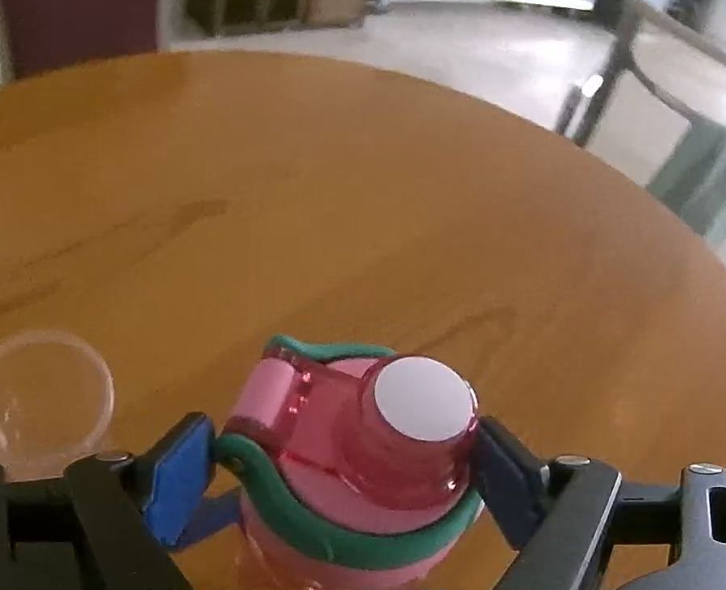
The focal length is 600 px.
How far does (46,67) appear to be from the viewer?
934 mm

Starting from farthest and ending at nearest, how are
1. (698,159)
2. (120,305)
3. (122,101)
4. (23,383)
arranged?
(698,159) → (122,101) → (120,305) → (23,383)

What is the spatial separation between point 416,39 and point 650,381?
2.418m

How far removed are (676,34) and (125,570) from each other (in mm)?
968

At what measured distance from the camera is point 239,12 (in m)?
2.206

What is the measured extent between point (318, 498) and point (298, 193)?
38.7cm

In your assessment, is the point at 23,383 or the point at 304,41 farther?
the point at 304,41

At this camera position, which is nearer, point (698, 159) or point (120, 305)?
point (120, 305)

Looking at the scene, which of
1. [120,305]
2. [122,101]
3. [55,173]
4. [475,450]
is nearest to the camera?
[475,450]

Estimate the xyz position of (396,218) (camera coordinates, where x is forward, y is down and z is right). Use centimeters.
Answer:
(49.1, -6.3, 2.8)

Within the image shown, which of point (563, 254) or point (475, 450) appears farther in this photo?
point (563, 254)

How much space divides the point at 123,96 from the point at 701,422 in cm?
59.9

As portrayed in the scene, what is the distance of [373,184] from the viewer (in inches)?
20.45

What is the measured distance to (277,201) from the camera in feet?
1.565

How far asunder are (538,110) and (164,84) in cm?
198.0

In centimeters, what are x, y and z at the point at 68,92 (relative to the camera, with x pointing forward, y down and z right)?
(54.8, -21.3, -30.2)

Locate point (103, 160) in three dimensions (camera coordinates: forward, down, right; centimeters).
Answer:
(47.5, -11.7, -22.1)

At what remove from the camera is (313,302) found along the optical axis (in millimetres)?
407

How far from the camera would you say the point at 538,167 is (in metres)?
0.605

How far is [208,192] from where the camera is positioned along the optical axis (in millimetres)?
469

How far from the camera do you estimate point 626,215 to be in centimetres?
57.8

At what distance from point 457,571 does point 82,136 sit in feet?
1.536

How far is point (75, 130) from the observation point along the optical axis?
500 millimetres
